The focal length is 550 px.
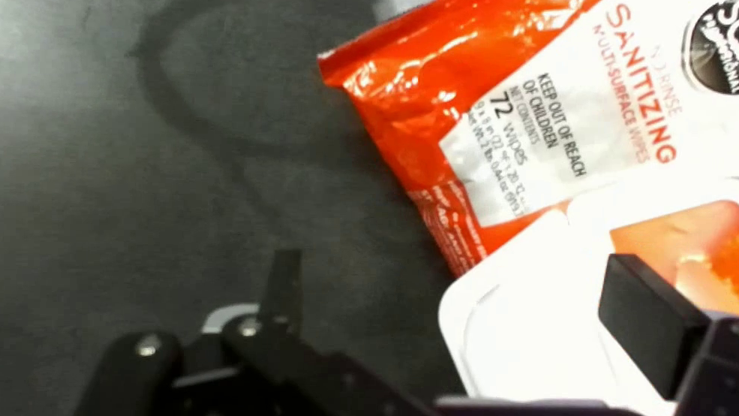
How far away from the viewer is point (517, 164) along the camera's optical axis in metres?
0.19

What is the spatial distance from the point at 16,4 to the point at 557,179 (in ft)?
0.65

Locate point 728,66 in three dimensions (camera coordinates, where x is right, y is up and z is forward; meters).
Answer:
(0.114, 0.045, 0.179)

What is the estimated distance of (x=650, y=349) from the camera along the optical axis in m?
0.14

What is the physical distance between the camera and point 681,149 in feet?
0.62

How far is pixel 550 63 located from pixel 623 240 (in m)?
0.07

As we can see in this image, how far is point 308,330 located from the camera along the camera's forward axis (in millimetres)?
233

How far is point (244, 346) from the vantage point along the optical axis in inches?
4.18

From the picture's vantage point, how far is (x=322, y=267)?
22.9 centimetres

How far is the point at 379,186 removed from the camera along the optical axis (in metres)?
0.23

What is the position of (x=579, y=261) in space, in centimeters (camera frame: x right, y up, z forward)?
(7.4, -1.9, 19.7)

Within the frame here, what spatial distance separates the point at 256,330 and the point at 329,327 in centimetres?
12.7

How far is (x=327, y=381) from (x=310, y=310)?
0.473 ft

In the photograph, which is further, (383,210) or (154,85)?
(383,210)

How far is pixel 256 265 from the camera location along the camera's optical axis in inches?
8.80

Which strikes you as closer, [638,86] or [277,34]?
[638,86]

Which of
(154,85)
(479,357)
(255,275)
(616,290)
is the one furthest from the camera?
(255,275)

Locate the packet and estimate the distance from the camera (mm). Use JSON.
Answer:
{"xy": [398, 107], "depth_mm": 185}
